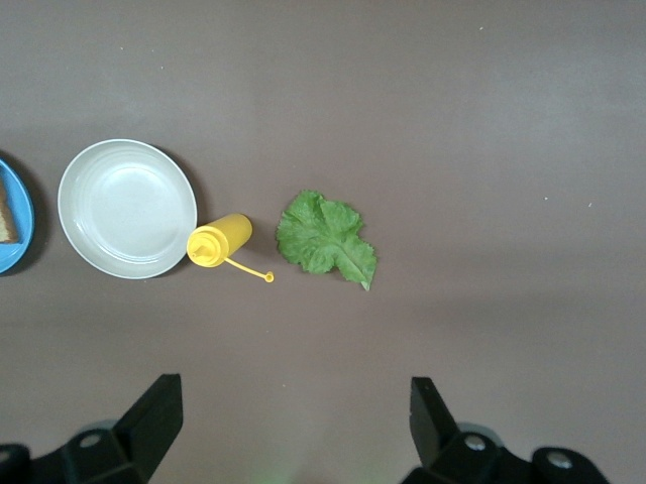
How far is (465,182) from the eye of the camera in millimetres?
555

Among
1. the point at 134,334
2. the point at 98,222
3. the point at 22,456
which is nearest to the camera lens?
the point at 22,456

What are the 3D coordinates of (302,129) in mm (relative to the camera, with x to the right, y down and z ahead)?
(-33, -160, 545)

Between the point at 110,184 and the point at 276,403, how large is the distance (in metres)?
0.42

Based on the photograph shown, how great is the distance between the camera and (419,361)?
61.3 centimetres

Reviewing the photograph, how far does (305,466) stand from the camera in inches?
25.85

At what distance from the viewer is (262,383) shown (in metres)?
0.63

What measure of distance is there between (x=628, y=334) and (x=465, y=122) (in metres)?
0.42

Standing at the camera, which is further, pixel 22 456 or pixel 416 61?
pixel 416 61

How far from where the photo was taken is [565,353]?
606 mm

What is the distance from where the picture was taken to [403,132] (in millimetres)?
543

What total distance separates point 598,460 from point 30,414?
0.95m

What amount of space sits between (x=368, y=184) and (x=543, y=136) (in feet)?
0.82

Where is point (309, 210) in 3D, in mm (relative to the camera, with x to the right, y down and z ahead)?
(-23, -47, 553)

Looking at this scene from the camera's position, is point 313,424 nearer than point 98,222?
No

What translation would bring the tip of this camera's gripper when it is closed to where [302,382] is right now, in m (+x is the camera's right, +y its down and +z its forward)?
(-0.027, 0.163, 0.460)

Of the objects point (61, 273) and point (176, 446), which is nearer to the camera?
point (61, 273)

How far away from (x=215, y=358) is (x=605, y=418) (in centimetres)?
63.7

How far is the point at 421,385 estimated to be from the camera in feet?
0.45

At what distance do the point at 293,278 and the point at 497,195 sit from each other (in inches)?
12.63

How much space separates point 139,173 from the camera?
55.7cm

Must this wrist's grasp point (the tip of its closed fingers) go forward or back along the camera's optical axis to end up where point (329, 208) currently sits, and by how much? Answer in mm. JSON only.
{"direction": "forward", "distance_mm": 386}

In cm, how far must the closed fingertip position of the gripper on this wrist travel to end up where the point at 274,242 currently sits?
42.5

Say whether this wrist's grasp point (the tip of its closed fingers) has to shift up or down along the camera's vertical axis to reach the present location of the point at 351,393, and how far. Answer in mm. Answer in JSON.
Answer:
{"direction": "down", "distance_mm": 182}

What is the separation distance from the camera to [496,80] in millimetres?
526

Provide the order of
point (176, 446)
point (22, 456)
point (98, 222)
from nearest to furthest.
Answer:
point (22, 456), point (98, 222), point (176, 446)

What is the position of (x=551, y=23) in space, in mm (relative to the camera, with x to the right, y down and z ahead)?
(298, -291, 511)
